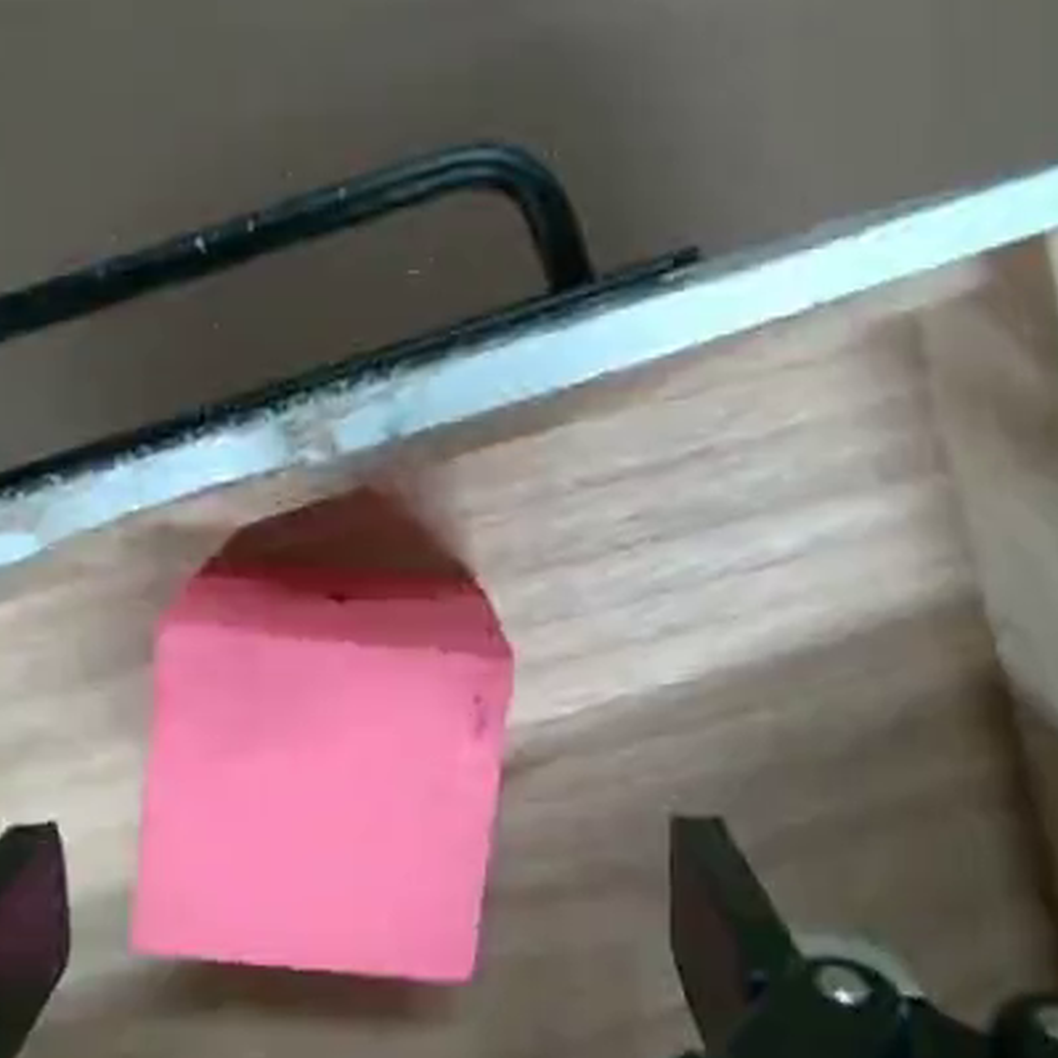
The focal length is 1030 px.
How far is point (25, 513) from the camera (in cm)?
15.8
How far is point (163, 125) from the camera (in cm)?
32.1
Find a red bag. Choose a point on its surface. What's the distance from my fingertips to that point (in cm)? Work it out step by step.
Where the fingertips would meet: at (376, 825), depth ~ 15.6 cm
Red bag: at (324, 727), depth ~ 17.0 cm
Forward = object depth - fingertip depth = 17.0 - 15.6 = 1.4 cm
Right of the fingertips ~ -0.9 cm
Down from the fingertips ~ -1.1 cm
Total distance = sqrt(forward**2 + right**2 + down**2) = sqrt(1.4**2 + (-0.9)**2 + (-1.1)**2) = 2.0 cm
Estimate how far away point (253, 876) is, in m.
0.17
